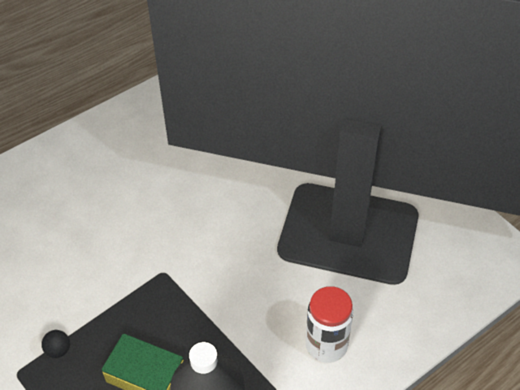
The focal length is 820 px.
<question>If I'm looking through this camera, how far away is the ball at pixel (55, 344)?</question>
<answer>4.0 feet</answer>
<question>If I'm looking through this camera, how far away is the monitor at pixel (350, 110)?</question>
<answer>3.8 feet</answer>
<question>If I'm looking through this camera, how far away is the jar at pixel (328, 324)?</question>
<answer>3.8 feet</answer>
